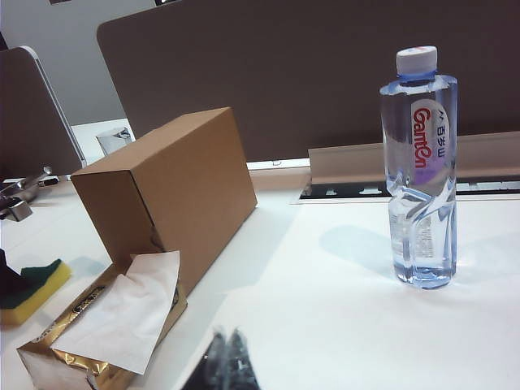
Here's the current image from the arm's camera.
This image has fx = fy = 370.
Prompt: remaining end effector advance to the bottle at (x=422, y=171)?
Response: around 9.0 inches

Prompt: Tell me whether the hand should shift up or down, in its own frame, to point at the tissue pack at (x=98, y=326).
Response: down

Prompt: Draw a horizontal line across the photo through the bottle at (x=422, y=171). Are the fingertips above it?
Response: no

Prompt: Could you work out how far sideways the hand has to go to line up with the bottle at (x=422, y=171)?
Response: right 5.6 inches

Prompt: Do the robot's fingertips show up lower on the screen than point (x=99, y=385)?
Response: no

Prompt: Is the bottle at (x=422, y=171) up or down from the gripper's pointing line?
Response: down

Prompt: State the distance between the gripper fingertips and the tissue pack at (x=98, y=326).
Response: around 12.2 inches

